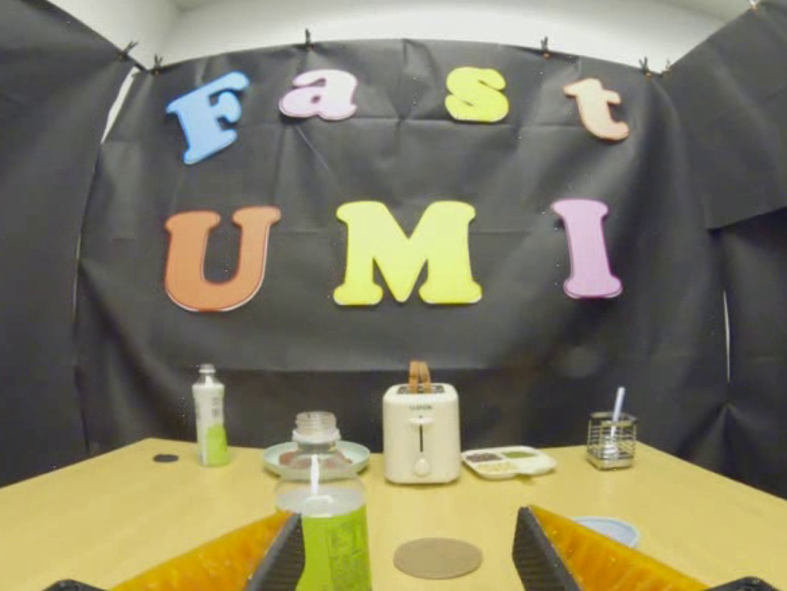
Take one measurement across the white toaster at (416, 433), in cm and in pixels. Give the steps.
True span ≈ 12.2 cm
Opposite edges: (383, 435), (458, 432)
Apparent span = sqrt((458 - 383)^2 + (435 - 432)^2) = 75 px
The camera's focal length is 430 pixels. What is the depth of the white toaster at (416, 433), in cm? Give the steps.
Distance = focal length * true span / apparent span = 430 * 12.2 / 75 = 69.9 cm
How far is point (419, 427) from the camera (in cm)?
67.7
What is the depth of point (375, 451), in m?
0.96
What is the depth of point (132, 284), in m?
0.95
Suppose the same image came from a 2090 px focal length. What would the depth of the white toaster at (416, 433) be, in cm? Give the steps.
Distance = focal length * true span / apparent span = 2090 * 12.2 / 75 = 340.0 cm
